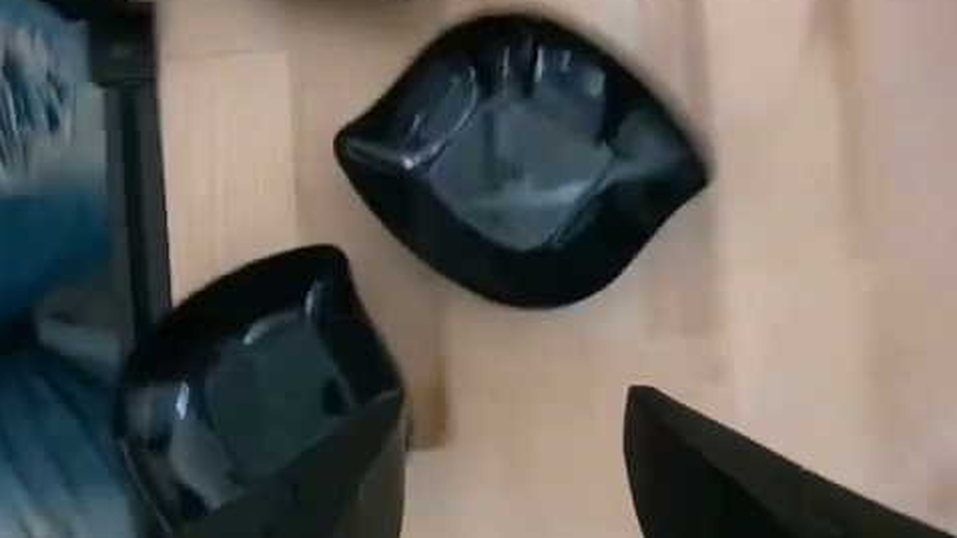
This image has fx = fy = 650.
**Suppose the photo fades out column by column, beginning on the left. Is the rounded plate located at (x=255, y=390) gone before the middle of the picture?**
yes

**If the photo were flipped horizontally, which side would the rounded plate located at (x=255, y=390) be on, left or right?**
right

